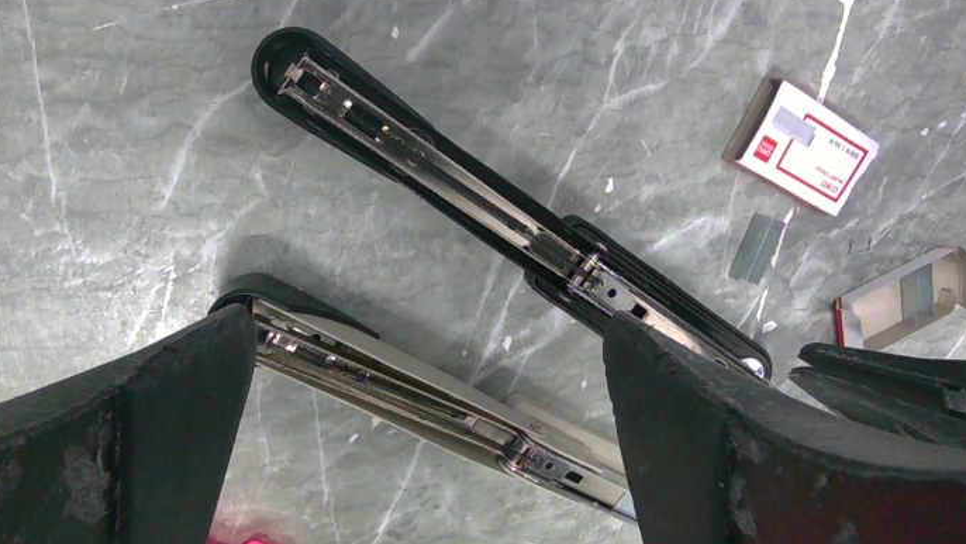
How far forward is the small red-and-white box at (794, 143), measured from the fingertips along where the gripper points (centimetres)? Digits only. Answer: 12.4
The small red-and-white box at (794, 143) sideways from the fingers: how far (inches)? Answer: 6.1 right
